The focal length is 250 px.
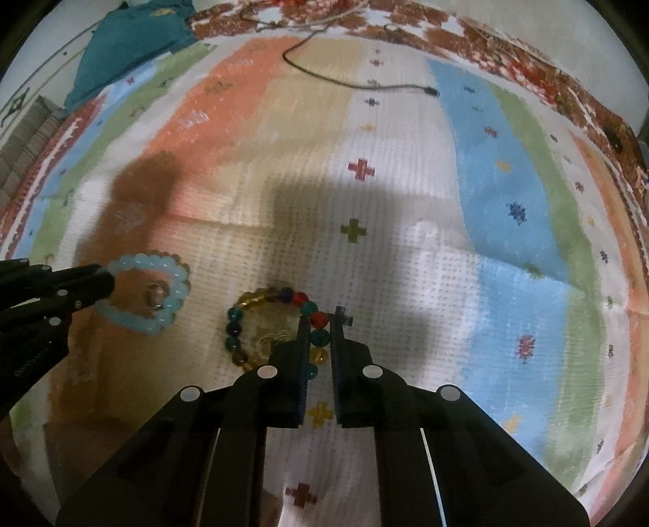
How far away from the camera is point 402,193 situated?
0.169 metres

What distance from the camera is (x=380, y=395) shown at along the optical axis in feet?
0.223

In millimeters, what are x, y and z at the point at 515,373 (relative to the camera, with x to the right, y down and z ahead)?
(132, 75, 121)

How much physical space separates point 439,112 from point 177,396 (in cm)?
31.5

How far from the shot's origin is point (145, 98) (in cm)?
24.8

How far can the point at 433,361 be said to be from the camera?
0.419 ft

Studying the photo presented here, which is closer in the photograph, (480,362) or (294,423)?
(294,423)

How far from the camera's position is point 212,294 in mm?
146

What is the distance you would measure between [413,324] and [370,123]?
18.0 cm

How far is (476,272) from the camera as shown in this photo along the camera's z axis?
141 mm

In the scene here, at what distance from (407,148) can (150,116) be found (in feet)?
1.016

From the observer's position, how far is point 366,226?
0.520 ft

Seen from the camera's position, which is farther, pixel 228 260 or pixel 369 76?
pixel 369 76

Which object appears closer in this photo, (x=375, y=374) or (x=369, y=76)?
(x=375, y=374)

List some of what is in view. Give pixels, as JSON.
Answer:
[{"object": "multicoloured bead bracelet", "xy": [235, 318]}]

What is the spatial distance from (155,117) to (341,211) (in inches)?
10.78

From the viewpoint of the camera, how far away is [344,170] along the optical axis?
0.177m

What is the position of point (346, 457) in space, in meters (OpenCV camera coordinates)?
(0.013, 0.108, 0.109)
